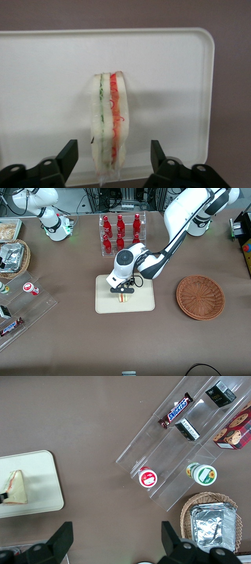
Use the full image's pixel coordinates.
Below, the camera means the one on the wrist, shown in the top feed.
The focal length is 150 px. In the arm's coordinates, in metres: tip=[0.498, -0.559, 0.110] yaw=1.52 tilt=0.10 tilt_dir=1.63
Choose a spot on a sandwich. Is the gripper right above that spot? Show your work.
Sandwich: pixel (108, 121)
Going straight down, the gripper lands at: (114, 132)
Error right in the picture ≈ -0.006 m
Error up in the picture ≈ 0.014 m
Picture right, in the arm's axes = (cos(yaw), sin(yaw)) = (cos(1.52), sin(1.52)) = (0.051, 0.999)
Picture up, in the arm's axes = (-sin(yaw), cos(yaw)) = (-0.999, 0.051)
Move = error right × picture right + error up × picture up = -0.006 × (0.051, 0.999) + 0.014 × (-0.999, 0.051) = (-0.014, -0.005) m
Goal = tip + move = (0.498, -0.559) + (-0.014, -0.005) = (0.484, -0.564) m
Length of the move = √((-0.014)² + (-0.005)²) = 0.015 m
Lined up (within 0.02 m)? 0.015 < 0.02, so yes
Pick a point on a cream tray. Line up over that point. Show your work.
Cream tray: pixel (47, 78)
Going straight down, the gripper lands at: (114, 132)
Error right in the picture ≈ -0.105 m
Error up in the picture ≈ 0.069 m
Picture right, in the arm's axes = (cos(yaw), sin(yaw)) = (cos(1.52), sin(1.52)) = (0.051, 0.999)
Picture up, in the arm's axes = (-sin(yaw), cos(yaw)) = (-0.999, 0.051)
Move = error right × picture right + error up × picture up = -0.105 × (0.051, 0.999) + 0.069 × (-0.999, 0.051) = (-0.074, -0.101) m
Goal = tip + move = (0.498, -0.559) + (-0.074, -0.101) = (0.424, -0.660) m
Length of the move = √((-0.074)² + (-0.101)²) = 0.125 m
Lined up already (within 0.02 m)? 0.125 ≥ 0.02, so no
